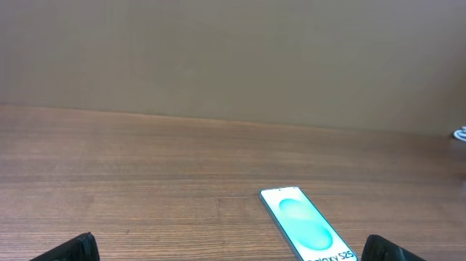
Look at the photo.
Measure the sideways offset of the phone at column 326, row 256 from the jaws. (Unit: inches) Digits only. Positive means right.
4.3
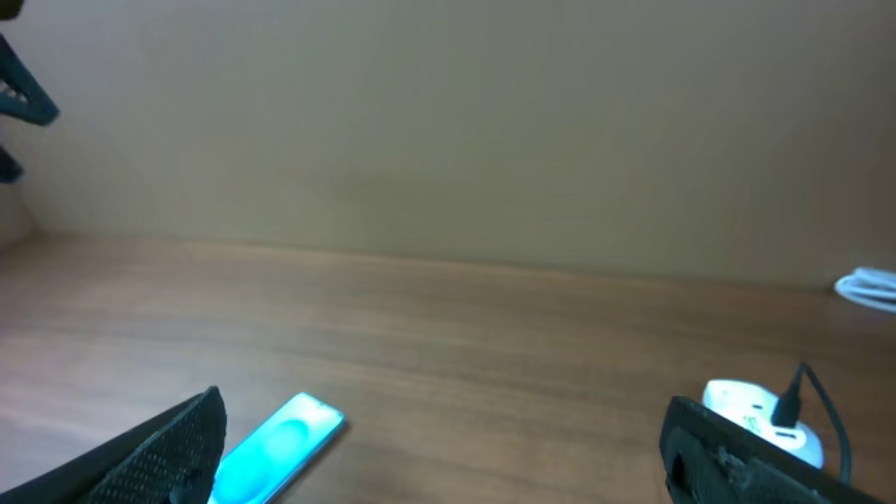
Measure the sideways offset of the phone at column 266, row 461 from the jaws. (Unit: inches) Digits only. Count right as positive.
-6.2
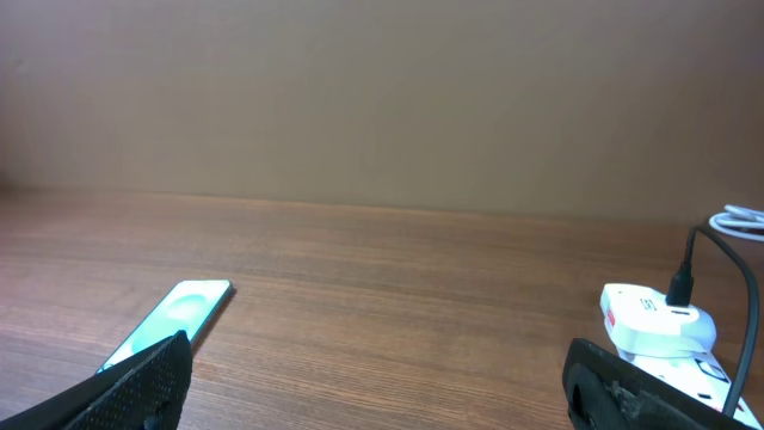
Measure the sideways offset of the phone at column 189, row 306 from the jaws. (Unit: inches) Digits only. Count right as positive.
-8.0
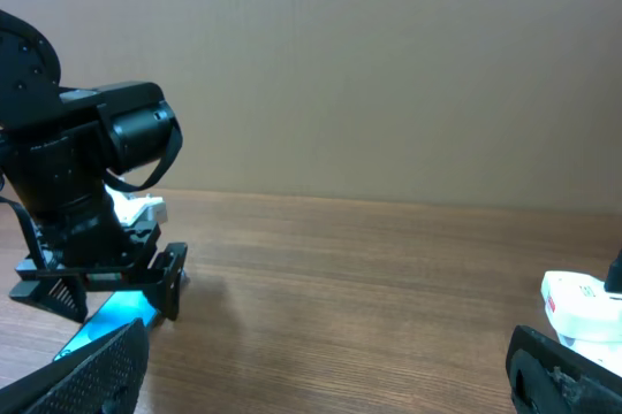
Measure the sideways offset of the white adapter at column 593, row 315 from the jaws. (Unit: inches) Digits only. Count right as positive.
8.2
